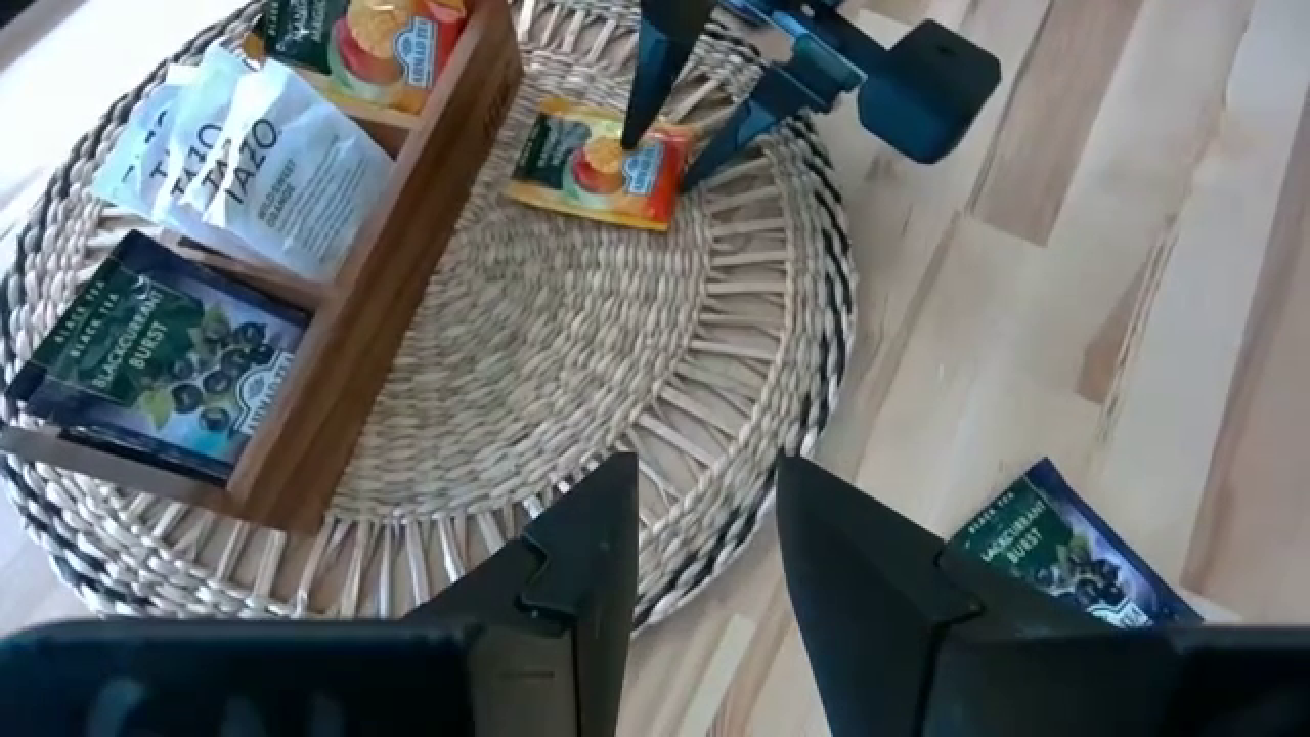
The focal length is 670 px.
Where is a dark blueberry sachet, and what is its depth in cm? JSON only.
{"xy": [152, 359], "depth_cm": 22.2}
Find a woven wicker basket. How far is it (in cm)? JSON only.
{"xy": [613, 389], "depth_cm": 27.3}
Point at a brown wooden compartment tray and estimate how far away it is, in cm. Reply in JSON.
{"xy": [389, 244], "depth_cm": 25.6}
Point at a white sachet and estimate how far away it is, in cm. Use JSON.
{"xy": [244, 152], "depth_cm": 22.3}
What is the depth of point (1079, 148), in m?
0.32
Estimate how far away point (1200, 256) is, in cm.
30.0
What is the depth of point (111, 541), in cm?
24.9
